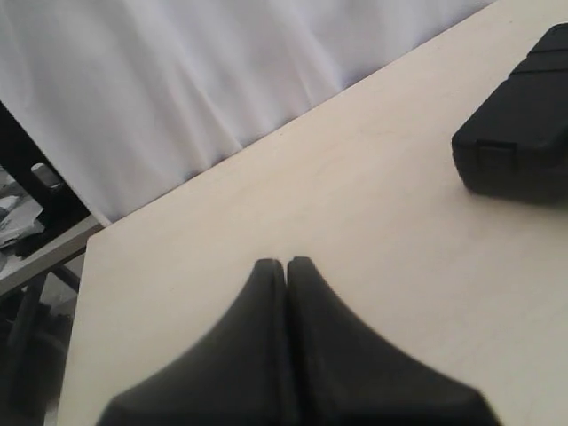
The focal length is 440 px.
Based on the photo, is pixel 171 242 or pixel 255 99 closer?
pixel 171 242

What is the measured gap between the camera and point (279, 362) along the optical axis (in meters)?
0.07

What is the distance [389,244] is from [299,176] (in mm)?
194

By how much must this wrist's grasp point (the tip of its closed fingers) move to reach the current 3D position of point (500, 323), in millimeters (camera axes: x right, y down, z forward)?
(144, 55, 175)

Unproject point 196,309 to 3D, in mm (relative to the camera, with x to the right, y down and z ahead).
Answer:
(-87, 117, 443)

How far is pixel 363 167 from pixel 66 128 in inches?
16.16

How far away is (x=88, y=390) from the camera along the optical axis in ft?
1.38

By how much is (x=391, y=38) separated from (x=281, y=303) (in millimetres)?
690

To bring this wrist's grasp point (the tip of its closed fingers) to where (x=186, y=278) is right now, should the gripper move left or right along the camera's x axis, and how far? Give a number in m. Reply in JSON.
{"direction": "left", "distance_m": 0.109}

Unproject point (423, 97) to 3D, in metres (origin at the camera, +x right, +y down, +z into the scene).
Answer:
(0.187, -0.127, 0.580)

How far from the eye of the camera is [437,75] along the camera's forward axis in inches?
23.99

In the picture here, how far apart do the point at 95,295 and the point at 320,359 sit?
548 millimetres

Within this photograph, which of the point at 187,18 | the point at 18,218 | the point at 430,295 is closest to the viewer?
the point at 430,295

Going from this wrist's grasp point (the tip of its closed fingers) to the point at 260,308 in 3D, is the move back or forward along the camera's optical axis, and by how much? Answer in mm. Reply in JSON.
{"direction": "back", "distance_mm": 33}

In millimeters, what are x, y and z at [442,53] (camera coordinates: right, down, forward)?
(240, -209, 660)

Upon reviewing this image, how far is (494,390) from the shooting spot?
26.3 cm

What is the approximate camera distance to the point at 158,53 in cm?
60.1

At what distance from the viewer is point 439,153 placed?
1.535 feet

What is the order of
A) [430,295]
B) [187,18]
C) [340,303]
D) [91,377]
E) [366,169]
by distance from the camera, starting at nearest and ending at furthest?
[340,303], [430,295], [91,377], [366,169], [187,18]

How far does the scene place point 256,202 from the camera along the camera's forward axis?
0.56 metres

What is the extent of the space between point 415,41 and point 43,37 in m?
0.55

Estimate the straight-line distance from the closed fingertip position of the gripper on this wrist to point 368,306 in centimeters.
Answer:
24.9

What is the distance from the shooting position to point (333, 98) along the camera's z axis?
70.6 cm

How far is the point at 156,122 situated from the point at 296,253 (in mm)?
327

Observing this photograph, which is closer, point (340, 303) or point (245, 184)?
point (340, 303)

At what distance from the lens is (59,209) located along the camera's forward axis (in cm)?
76.9

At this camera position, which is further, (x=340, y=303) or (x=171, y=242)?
(x=171, y=242)
